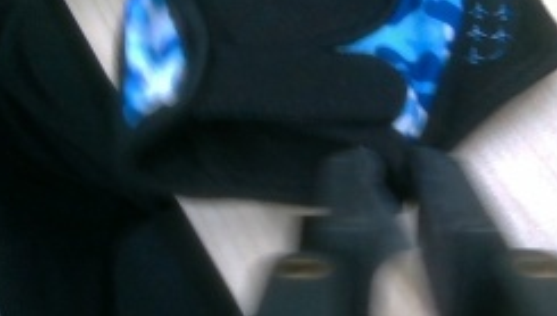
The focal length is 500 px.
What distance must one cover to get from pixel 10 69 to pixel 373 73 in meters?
0.214

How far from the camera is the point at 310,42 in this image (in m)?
0.102

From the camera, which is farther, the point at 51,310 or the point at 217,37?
the point at 51,310

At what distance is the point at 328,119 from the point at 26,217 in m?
0.202

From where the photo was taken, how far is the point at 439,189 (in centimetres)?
7.7

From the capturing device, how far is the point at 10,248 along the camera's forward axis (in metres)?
0.238

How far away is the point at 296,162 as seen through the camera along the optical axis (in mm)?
96

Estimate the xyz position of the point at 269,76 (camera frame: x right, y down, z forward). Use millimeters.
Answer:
(-1, -16, 97)

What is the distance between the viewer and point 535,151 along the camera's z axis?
0.411 feet

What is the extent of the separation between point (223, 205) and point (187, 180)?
0.130ft

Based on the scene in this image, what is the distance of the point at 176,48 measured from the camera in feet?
0.344

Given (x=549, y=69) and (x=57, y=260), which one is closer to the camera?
(x=549, y=69)

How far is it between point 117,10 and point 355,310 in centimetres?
13.6

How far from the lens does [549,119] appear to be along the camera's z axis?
0.417 feet

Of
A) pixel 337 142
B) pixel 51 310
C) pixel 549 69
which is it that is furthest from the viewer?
pixel 51 310

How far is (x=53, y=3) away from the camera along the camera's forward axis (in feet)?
0.835

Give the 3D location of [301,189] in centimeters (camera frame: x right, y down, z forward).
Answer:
(0.5, 0.6, 9.9)

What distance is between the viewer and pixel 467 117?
0.122 metres

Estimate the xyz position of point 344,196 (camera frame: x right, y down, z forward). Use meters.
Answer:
(0.010, 0.006, 0.077)

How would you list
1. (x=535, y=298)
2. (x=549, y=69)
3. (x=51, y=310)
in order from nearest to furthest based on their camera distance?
(x=535, y=298) < (x=549, y=69) < (x=51, y=310)

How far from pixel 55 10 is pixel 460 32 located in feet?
0.679

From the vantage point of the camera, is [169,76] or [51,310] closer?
[169,76]
